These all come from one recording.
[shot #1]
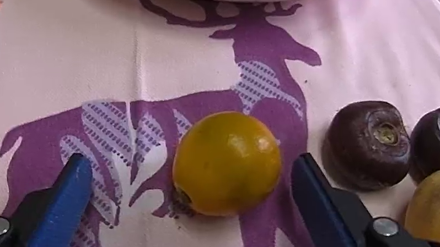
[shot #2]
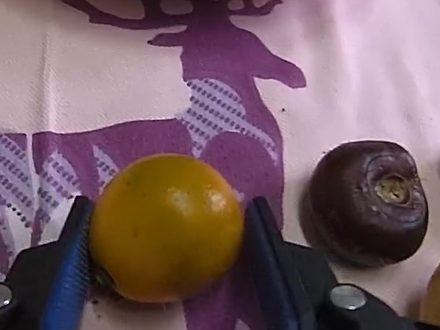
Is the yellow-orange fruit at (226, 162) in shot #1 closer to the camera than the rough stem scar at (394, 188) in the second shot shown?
Yes.
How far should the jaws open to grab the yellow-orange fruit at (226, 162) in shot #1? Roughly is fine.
Roughly 4 centimetres.
